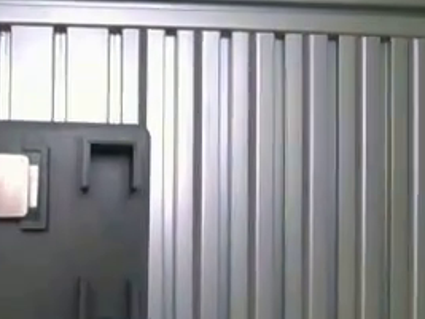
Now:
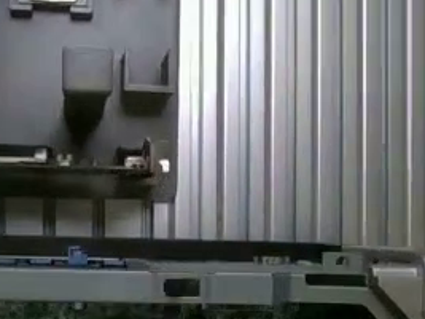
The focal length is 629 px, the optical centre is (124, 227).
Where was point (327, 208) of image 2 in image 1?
out of view
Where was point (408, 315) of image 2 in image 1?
out of view
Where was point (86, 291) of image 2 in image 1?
out of view
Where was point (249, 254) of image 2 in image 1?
out of view
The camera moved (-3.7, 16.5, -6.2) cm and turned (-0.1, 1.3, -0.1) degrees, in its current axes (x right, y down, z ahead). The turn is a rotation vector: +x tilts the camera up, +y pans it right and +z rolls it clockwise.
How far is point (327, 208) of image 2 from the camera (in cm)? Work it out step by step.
Match in image 1: out of view, so can't triangulate
Depth ≈ 51.5 cm
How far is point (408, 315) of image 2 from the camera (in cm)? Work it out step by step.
Match in image 1: out of view, so can't triangulate
Depth ≈ 34.9 cm
